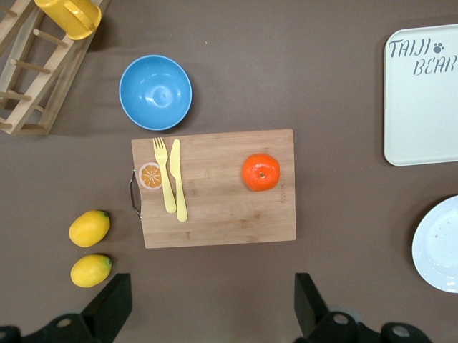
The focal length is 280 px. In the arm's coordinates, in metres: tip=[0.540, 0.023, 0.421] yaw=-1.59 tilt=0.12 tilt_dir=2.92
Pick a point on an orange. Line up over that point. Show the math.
Orange: pixel (261, 168)
Going straight down, the gripper lands at: (231, 162)
Gap right in the image ≈ 0.057 m
Gap up in the image ≈ -0.003 m
Image right, in the arm's axes = (cos(yaw), sin(yaw)) = (cos(-1.59), sin(-1.59)) = (-0.019, -1.000)
Image up, in the arm's axes = (-sin(yaw), cos(yaw)) = (1.000, -0.019)
Move = gap right × image right + gap up × image up = 0.057 × (-0.019, -1.000) + (-0.003) × (1.000, -0.019) = (-0.004, -0.057) m
Goal = tip + move = (0.540, 0.023) + (-0.004, -0.057) = (0.536, -0.034) m
Distance to move = √((-0.004)² + (-0.057)²) = 0.057 m
Lined up already (within 0.02 m)? 0.057 ≥ 0.02, so no
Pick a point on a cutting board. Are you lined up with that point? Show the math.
Cutting board: pixel (227, 214)
Going straight down, the gripper lands at: (231, 162)
Gap right in the image ≈ -0.010 m
Gap up in the image ≈ -0.111 m
Image right, in the arm's axes = (cos(yaw), sin(yaw)) = (cos(-1.59), sin(-1.59)) = (-0.019, -1.000)
Image up, in the arm's axes = (-sin(yaw), cos(yaw)) = (1.000, -0.019)
Move = gap right × image right + gap up × image up = -0.010 × (-0.019, -1.000) + (-0.111) × (1.000, -0.019) = (-0.111, 0.012) m
Goal = tip + move = (0.540, 0.023) + (-0.111, 0.012) = (0.429, 0.035) m
Distance to move = √((-0.111)² + 0.012²) = 0.112 m
Lined up (within 0.02 m)? 0.112 ≥ 0.02, so no
